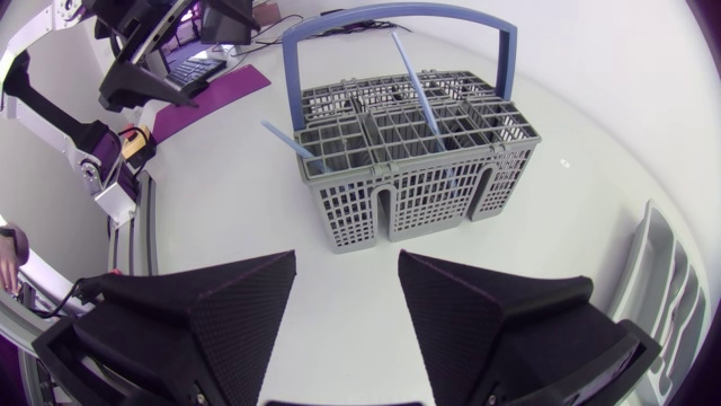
Along the camera's viewing axis, point 512,208 is 28.0 centimeters out.
Of point 341,146 and point 269,333, the camera is farther from point 341,146.
Seen from the camera, the basket at 417,169 lies at a depth of 19.0 centimeters.
Going straight from point 269,333 to the basket at 417,169 covers 15.1 centimeters.
The camera sees point 519,175 at a depth of 21.9 centimeters.
For point 355,33 versus point 355,218, the deeper object is point 355,33.
The estimated distance from point 519,175 to point 341,146 is 18.1 centimeters.
